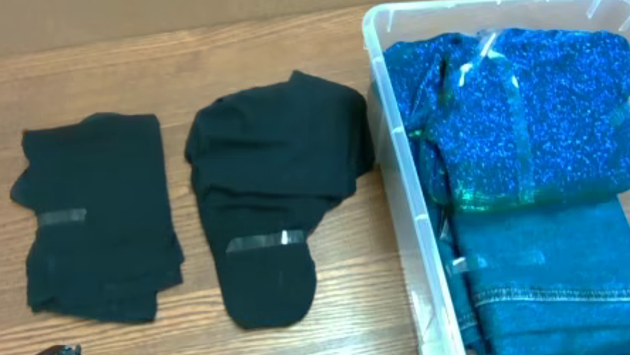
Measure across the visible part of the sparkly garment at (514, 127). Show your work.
Physical span ~ 15.7 cm
Edge pixels: (506, 30), (521, 204)
Apparent span = sqrt((521 - 506)**2 + (204 - 30)**2) = 175 px
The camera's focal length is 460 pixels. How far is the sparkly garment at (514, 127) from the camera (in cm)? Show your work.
Depth = focal length * physical span / apparent span = 460 * 15.7 / 175 = 41.3 cm
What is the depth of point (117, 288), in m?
0.43
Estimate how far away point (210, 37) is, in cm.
61.8
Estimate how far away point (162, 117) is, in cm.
54.9
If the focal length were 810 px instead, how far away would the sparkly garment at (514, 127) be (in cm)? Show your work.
Depth = focal length * physical span / apparent span = 810 * 15.7 / 175 = 72.7 cm
